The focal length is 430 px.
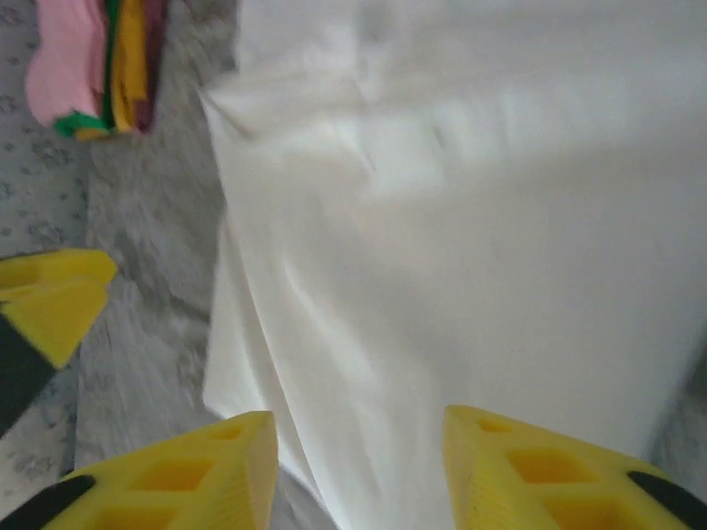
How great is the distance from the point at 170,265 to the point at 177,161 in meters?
0.095

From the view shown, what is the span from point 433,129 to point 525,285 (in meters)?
0.077

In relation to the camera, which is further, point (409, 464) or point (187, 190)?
point (187, 190)

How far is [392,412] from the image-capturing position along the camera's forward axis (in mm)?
190

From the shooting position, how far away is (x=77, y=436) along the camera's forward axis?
0.591m

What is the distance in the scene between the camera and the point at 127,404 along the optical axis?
464 millimetres

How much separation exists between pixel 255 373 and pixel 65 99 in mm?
355

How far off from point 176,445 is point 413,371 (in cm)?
12.9

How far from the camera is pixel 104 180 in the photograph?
0.534 meters

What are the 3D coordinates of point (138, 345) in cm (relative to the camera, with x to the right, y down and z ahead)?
(-22.4, 8.3, 44.5)

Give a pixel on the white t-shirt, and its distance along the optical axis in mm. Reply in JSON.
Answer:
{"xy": [476, 222], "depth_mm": 184}

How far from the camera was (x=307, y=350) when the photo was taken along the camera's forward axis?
0.227m

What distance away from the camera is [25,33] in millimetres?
581

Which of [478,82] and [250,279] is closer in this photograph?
[478,82]

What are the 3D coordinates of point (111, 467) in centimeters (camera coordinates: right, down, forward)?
(-3.9, 3.2, 6.8)

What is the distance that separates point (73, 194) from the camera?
25.15 inches

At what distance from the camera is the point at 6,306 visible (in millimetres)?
172

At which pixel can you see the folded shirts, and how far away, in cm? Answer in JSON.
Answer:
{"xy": [99, 61], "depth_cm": 39.6}

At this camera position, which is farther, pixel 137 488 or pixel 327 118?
pixel 327 118
